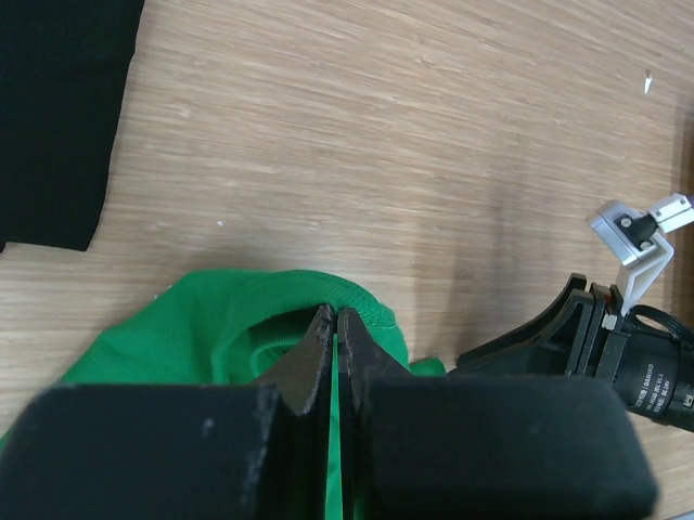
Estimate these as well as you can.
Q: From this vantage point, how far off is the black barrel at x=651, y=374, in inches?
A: Around 10.1 inches.
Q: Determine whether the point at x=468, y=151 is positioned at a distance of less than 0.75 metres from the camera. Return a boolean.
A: True
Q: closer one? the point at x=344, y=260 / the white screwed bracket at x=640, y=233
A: I'd say the white screwed bracket at x=640, y=233.
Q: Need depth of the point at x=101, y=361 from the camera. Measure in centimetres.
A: It's 24.2 centimetres away.
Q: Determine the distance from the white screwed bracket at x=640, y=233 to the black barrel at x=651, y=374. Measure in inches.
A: Just about 3.4 inches.
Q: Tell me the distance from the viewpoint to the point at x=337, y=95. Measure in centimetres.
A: 30.8 centimetres from the camera.
